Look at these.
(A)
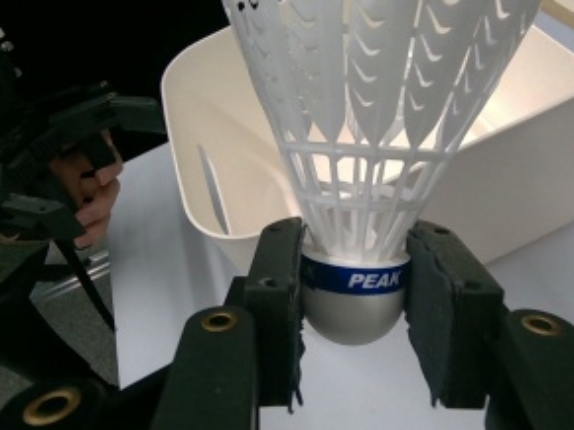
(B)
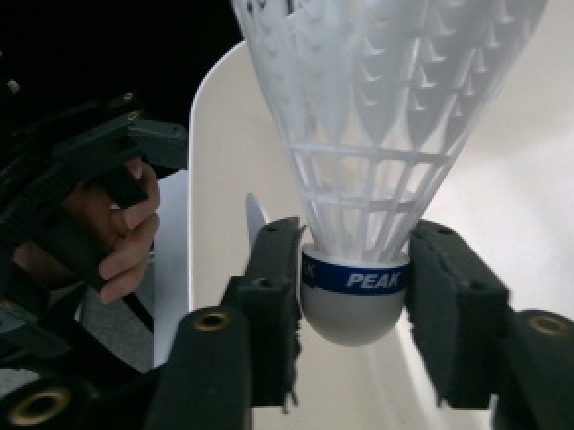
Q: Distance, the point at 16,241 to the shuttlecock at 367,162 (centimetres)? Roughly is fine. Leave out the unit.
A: 20
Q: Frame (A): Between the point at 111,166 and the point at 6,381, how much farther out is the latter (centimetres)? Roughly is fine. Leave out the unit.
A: 88
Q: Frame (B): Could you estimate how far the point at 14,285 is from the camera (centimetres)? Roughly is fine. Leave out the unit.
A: 20
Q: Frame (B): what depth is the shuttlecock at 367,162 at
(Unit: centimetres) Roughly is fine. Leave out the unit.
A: 7
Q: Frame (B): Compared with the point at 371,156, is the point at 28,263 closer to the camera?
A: no
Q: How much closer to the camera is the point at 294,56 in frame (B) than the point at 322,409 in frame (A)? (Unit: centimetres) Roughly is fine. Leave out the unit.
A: 21
